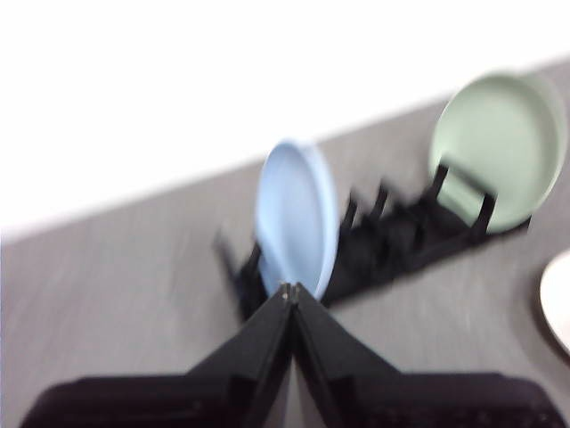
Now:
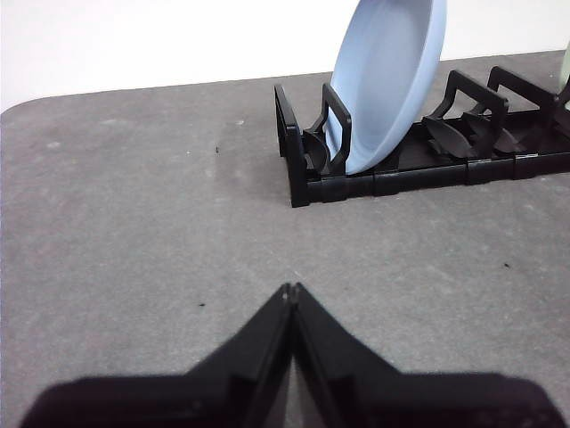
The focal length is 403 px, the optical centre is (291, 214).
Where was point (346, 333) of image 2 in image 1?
on the gripper
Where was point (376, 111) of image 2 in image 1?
[297, 258]
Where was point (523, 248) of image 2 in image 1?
[421, 359]
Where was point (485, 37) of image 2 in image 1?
[370, 112]
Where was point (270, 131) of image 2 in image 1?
[212, 261]
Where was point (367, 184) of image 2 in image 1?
hidden
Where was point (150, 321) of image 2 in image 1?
out of view
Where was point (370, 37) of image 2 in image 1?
[279, 193]
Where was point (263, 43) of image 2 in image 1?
[183, 159]
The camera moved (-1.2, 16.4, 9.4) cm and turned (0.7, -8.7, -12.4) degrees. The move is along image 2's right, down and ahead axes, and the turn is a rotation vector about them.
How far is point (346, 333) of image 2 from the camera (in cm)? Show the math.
Same point in image 1: it moves with the camera, so can't triangulate
Estimated depth ≈ 9.5 cm
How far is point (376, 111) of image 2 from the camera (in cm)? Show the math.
Same point in image 1: (297, 258)
Lens distortion: small
Corrected for the turn = (297, 258) rotated by (-0.7, 8.7, 12.4) degrees = (348, 270)
Disparity in y = 270 − 111 = 159 px
Pixels from centre = 270 − 214 = 56 px
Depth = (focal length × move down − pixels from centre × move ahead) / disparity = (403 × 16.4 − 56 × 9.4) / 159 = (6609.2 − 526.4) / 159 = 6082.8 / 159 = 38.3 cm
